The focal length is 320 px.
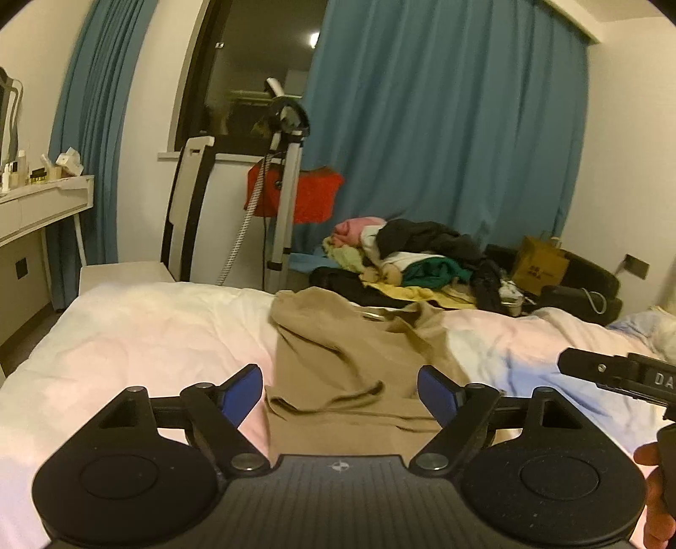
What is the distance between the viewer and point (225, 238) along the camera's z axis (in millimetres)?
1507

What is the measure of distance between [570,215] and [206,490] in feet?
7.315

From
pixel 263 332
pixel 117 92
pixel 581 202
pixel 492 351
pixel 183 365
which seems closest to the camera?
pixel 183 365

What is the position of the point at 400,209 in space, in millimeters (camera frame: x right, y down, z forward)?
(293, -413, 1512)

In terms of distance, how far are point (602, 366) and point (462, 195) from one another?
154.1 centimetres

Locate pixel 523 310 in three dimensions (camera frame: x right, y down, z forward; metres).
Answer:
(0.812, 0.080, 1.237)

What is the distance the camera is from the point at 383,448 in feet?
0.873

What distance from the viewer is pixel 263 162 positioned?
932 mm

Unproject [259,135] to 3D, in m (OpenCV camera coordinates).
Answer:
(-0.424, -0.806, 1.426)

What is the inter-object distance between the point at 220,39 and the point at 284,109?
3.447ft

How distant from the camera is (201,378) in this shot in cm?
30.1

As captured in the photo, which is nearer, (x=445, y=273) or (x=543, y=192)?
(x=445, y=273)

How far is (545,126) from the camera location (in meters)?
1.376

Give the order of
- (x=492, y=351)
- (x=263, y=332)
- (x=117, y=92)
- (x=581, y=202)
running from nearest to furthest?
(x=263, y=332) → (x=492, y=351) → (x=117, y=92) → (x=581, y=202)

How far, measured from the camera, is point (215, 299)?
0.450 m

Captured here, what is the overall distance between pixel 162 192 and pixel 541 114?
2189mm

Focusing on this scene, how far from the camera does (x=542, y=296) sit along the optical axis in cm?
108.0

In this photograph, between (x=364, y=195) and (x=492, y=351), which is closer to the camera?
(x=492, y=351)

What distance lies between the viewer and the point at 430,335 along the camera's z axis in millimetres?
434

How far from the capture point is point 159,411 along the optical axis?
0.079 metres

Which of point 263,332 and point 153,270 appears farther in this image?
point 153,270

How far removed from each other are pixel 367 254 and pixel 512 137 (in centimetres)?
108.0

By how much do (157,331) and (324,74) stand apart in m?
1.325
